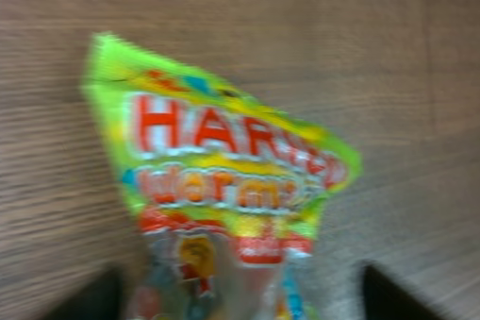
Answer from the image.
Measured sideways from the fingers, the position of the Haribo bag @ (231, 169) is 6 millimetres to the left.
Along the gripper's pointing direction, the Haribo bag lies ahead of the fingertips by 63 millimetres.
